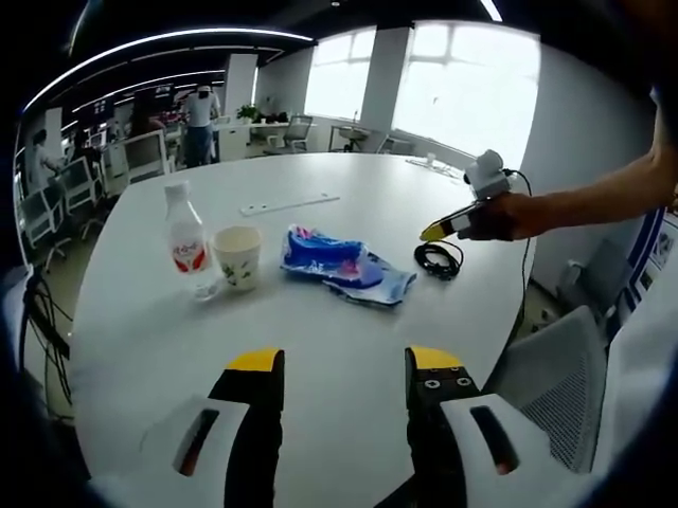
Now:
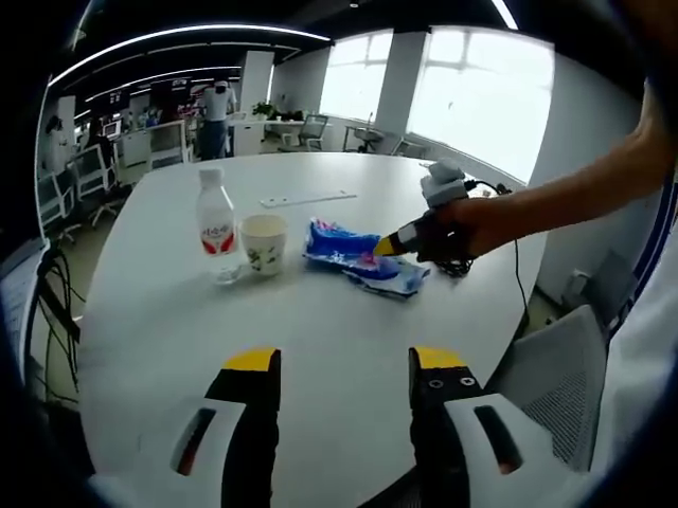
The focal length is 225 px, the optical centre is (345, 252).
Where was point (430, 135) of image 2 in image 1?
[416, 131]
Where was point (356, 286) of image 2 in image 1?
[337, 296]
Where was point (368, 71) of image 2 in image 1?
[351, 69]
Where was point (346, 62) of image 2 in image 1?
[330, 62]
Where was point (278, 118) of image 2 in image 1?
[262, 120]
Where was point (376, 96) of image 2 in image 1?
[361, 94]
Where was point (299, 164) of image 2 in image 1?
[280, 168]
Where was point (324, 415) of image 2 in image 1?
[306, 436]
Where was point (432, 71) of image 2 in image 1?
[416, 66]
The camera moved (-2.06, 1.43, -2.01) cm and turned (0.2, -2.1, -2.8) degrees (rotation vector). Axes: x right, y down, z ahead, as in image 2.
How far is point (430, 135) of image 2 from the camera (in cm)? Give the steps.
In image 1: (416, 131)
Lens distortion: too large to triangulate
Depth: about 247.8 cm
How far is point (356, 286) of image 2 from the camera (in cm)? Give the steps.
In image 1: (337, 296)
Lens distortion: small
Without the rotation = (337, 296) rotated by (-0.2, 2.1, 2.8) degrees = (343, 297)
Parallax in x = 343 - 356 = -13 px
Pixels from centre = 343 - 345 = -2 px
Depth = (focal length * move right - pixels from centre * move ahead) / parallax = (225 * (-2.06) - (-2) * (-2.01)) / (-13) = (-463.5 - 4.02) / (-13) = -467.52 / (-13) = 36.0 cm
